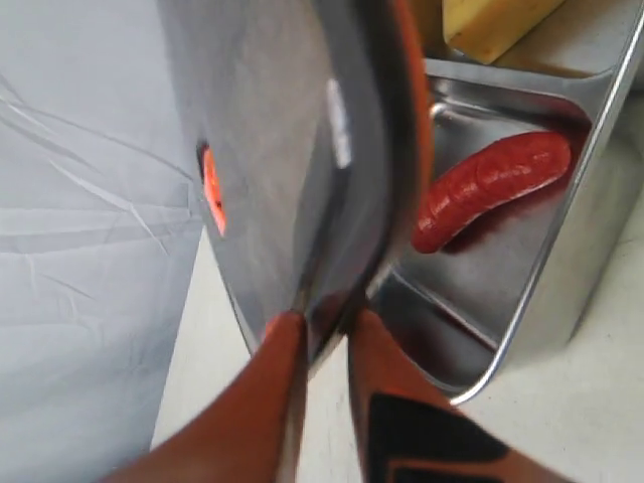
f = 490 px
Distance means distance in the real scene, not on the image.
the spot at [72, 77] distance from the spot at [244, 416]:
53.0 cm
the spot at [100, 140] distance from the spot at [187, 324]:
23.6 cm
the spot at [67, 456] distance from the spot at [576, 124]:
75.9 cm
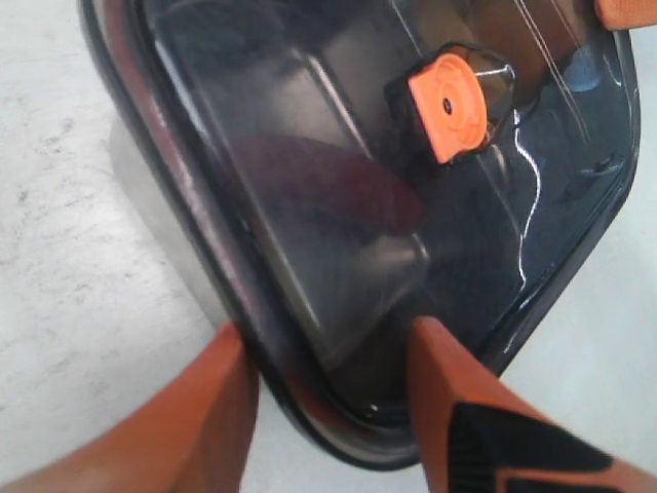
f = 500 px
the spot at [454, 460] distance from the spot at [25, 228]:
13.7 cm
the spot at [430, 456] distance from the spot at [641, 351]:
30.8 cm
the spot at [25, 196] distance from the spot at [305, 384]:
10.7 cm
